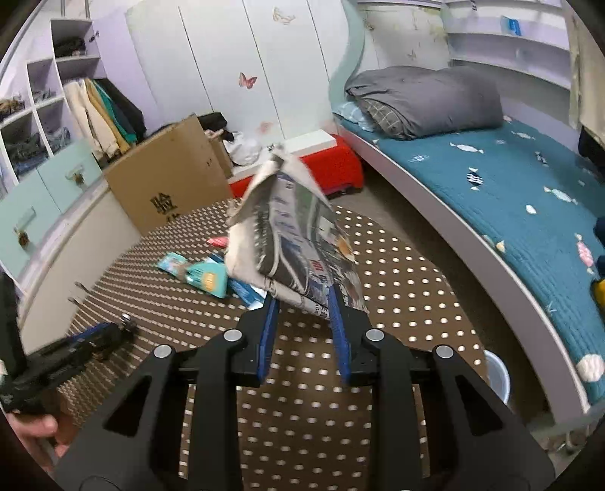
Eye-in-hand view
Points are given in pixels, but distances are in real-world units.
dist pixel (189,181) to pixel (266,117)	81 centimeters.
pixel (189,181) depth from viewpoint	88 centimeters.
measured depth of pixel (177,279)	25 centimeters.
